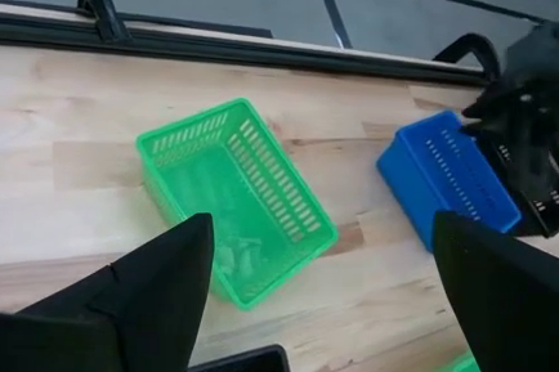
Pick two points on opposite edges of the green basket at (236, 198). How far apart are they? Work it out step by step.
Real size: about 15.1 cm
Opposite edges: (183, 119), (287, 279)
Size in the image = sqrt((287 - 183)^2 + (279 - 119)^2) = 191 px
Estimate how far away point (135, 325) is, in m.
0.06
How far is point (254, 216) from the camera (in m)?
0.39
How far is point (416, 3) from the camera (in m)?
2.46
